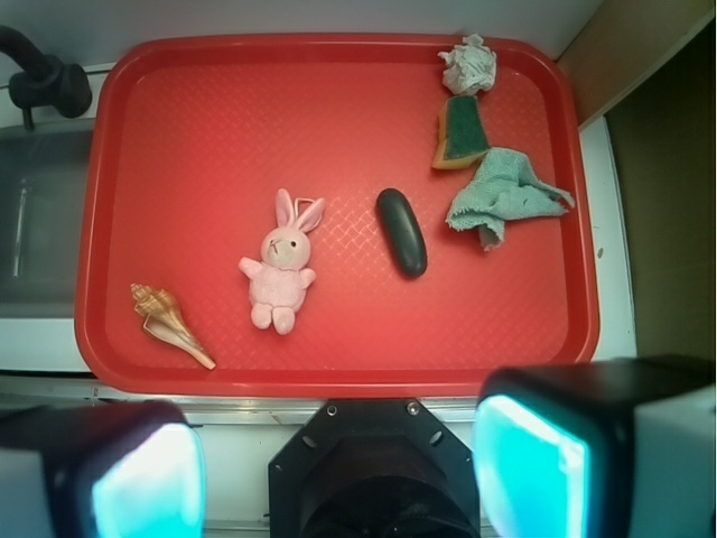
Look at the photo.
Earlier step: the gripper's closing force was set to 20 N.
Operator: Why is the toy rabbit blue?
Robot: The toy rabbit is actually pink, not blue.
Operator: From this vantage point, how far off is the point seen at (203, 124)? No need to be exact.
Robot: ~308 millimeters.
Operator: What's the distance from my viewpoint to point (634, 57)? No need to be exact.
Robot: ~235 millimeters.
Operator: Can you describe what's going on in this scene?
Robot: A red tray holds a handful of unrelated items: a plush rabbit, a spiral seashell, a smooth dark oblong object, a sponge, a greenish cloth and a crumpled ball of paper. A black tap and a grey basin are partly visible on the left, and dark gripper parts with glowing cyan areas show along the bottom edge.
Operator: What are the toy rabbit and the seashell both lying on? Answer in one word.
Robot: Tray
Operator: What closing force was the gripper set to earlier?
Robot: The gripper's closing force was set to 20 N.
